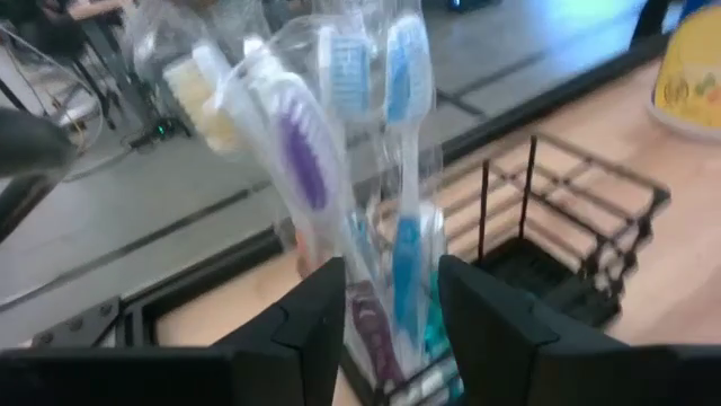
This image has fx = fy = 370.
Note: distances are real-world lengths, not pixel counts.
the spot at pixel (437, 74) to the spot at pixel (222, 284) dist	2.546 metres
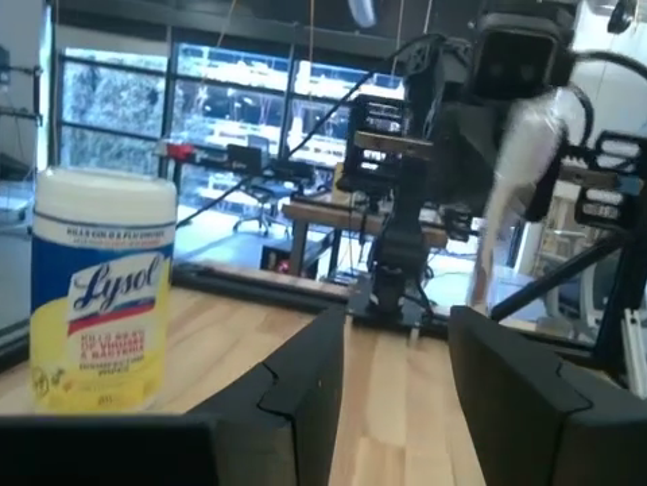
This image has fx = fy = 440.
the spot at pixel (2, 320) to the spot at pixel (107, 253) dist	2.624 metres
